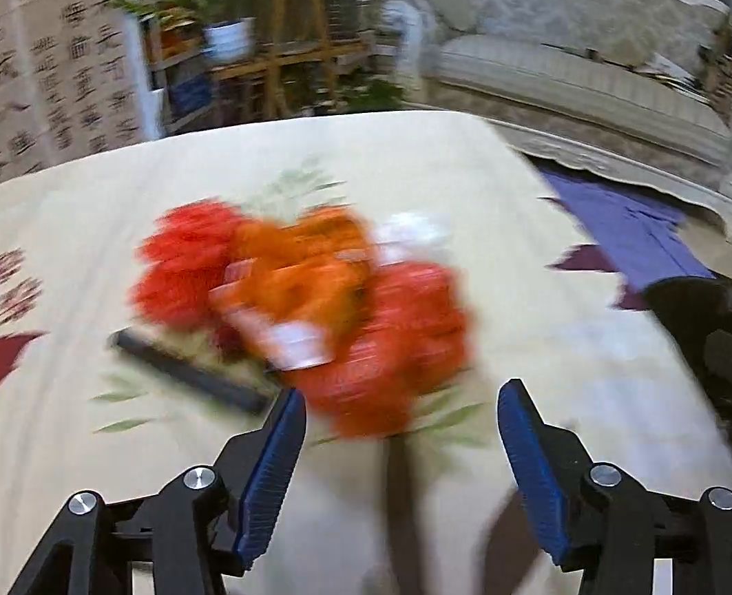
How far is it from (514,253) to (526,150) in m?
1.56

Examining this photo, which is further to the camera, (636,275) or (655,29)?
(655,29)

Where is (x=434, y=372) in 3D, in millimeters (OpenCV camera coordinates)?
(28, 31, 171)

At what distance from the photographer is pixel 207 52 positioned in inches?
45.18

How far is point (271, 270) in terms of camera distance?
6.27 inches

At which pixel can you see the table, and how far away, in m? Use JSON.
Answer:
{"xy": [86, 213], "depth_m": 0.300}

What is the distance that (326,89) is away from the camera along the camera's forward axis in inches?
55.90

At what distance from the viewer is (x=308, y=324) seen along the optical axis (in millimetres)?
148

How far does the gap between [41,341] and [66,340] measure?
0.071ft

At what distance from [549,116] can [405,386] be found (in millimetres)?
1646

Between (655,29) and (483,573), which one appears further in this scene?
(655,29)

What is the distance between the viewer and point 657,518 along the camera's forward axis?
0.06 meters

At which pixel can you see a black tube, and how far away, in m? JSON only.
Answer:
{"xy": [189, 372], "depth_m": 0.183}

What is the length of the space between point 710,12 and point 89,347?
257.5 centimetres

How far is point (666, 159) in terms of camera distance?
1289 millimetres

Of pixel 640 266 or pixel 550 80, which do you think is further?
pixel 550 80

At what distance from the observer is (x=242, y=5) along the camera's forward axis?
3.735ft

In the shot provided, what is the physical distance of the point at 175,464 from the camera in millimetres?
156

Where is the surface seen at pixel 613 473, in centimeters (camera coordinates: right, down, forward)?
(5.0, 3.6, 7.0)

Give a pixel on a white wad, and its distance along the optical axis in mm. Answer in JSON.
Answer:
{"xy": [413, 234], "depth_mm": 206}
